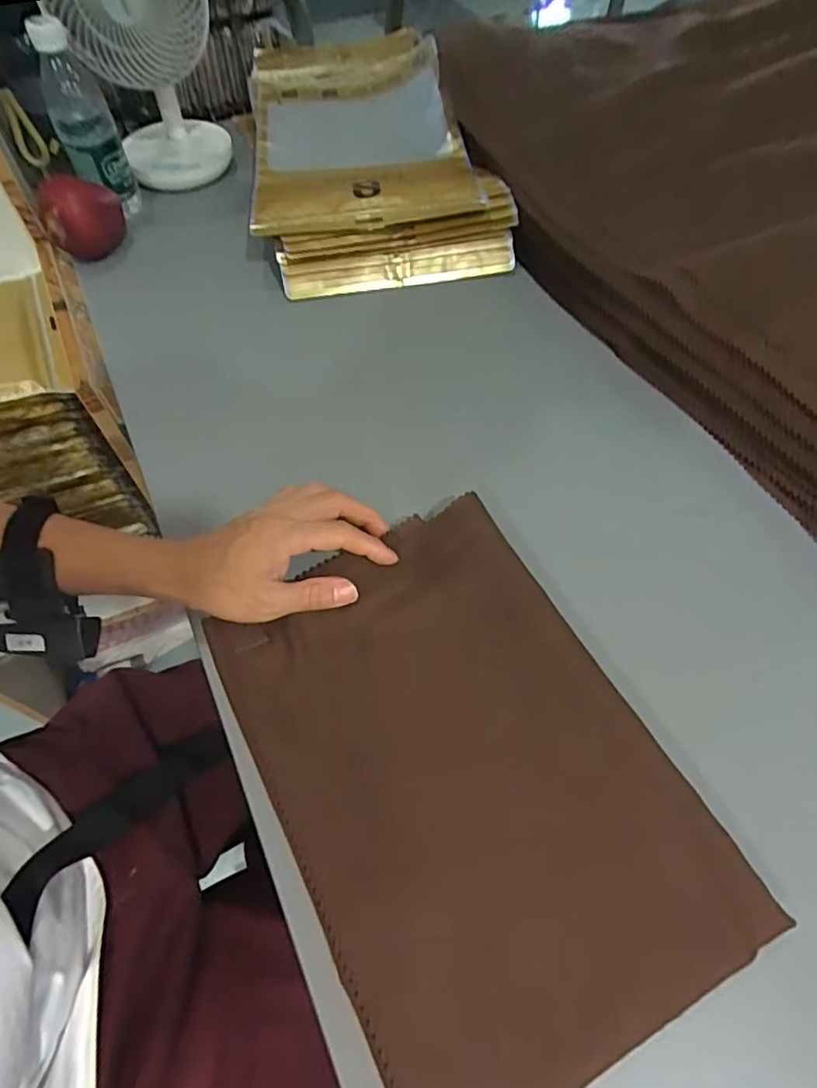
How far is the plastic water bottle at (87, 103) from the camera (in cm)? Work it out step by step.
Opposite edges: (47, 13), (128, 217)
Actual span ≈ 23.4 cm
Span in pixels = sqrt((128 - 47)^2 + (217 - 13)^2) = 219 px
Focal length ≈ 580 px
Distance = focal length * actual span / span in pixels = 580 * 23.4 / 219 = 62.0 cm
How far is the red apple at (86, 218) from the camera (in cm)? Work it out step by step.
Opposite edges: (41, 218), (125, 218)
Actual span ≈ 9.2 cm
Span in pixels = 125 - 41 = 84 px
Distance = focal length * actual span / span in pixels = 580 * 9.2 / 84 = 63.5 cm
